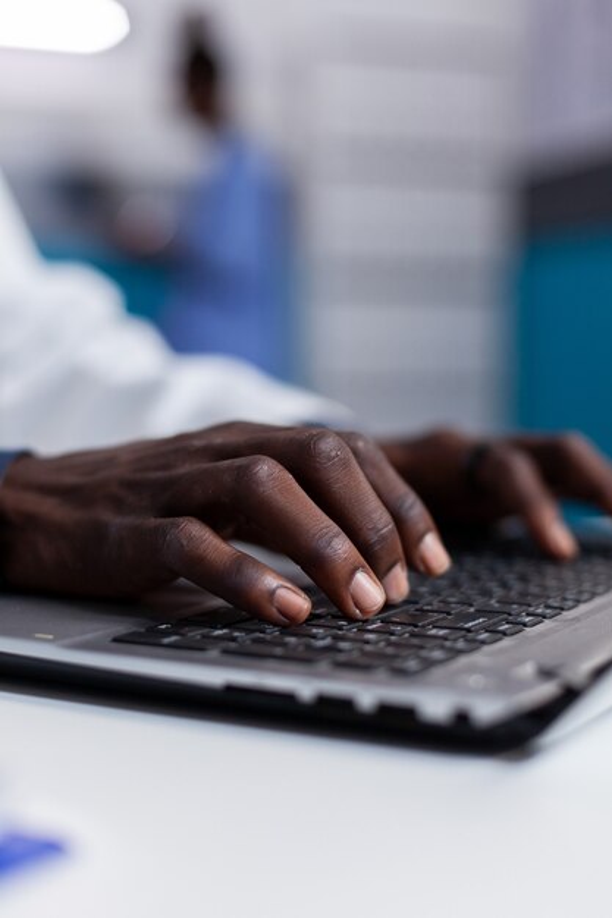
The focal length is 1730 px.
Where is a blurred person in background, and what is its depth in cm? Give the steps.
Pixel: (229, 232)
Opposite edges: (206, 21), (244, 358)
Size in the image = sqrt((244 - 206)^2 + (358 - 21)^2) = 339 px
Real size: about 85.0 cm
Depth = focal length * real size / size in the image = 1730 * 85.0 / 339 = 433.8 cm
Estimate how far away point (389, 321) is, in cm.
515.3
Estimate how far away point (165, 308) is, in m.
4.365
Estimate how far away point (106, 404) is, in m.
1.693
